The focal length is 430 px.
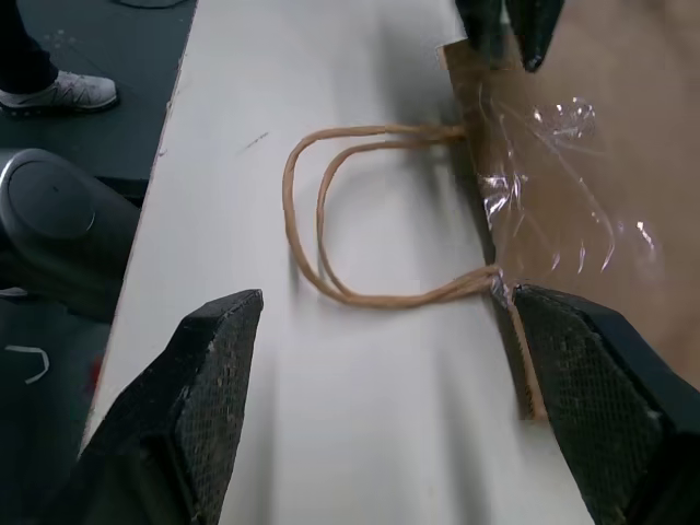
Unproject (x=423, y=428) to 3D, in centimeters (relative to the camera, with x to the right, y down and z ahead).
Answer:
(2.8, 5.9, 15.3)

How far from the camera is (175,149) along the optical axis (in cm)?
18.8

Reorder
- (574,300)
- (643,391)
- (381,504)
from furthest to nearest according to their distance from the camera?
1. (381,504)
2. (574,300)
3. (643,391)

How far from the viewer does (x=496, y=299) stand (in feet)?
0.583

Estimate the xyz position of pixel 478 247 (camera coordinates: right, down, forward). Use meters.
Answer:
(0.059, -0.007, 0.188)

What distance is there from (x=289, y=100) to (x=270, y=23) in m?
0.060

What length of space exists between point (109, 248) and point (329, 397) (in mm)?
254

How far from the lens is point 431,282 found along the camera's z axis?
0.584 ft

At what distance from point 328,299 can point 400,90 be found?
5.05 inches

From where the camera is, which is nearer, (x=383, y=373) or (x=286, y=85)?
(x=383, y=373)

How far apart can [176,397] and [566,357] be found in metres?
0.069

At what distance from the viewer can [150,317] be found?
15.5cm

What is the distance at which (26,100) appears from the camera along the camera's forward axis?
105.4 cm

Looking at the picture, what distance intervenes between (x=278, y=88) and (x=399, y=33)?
0.091 m

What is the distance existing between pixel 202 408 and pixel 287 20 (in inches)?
9.34

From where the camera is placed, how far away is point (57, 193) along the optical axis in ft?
0.978

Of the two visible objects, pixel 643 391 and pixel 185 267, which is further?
pixel 185 267

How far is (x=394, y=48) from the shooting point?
24.6 cm

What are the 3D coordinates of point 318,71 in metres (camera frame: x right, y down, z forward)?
(-0.013, -0.101, 0.226)

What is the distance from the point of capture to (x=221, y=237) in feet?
0.563

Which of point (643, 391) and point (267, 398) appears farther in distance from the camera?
point (267, 398)

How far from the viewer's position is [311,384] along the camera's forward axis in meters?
0.153

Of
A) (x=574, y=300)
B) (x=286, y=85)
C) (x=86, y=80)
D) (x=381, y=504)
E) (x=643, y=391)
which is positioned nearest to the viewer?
(x=643, y=391)
